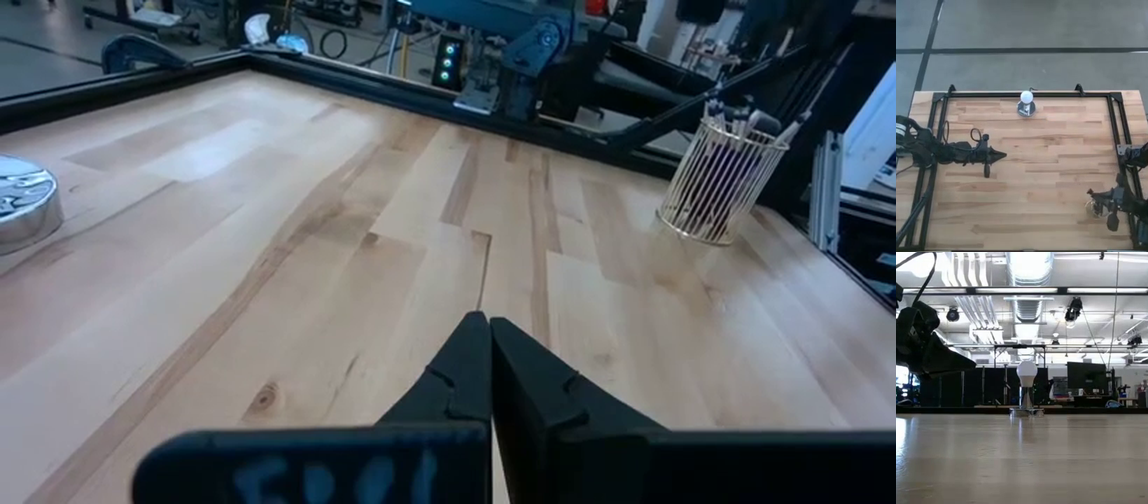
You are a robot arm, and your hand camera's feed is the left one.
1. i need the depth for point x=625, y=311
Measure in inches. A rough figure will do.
12 inches
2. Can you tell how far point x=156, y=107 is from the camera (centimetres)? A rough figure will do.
42 centimetres
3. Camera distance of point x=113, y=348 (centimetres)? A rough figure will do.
19 centimetres
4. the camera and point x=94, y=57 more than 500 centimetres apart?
no
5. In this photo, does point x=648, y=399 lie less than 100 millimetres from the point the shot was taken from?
no
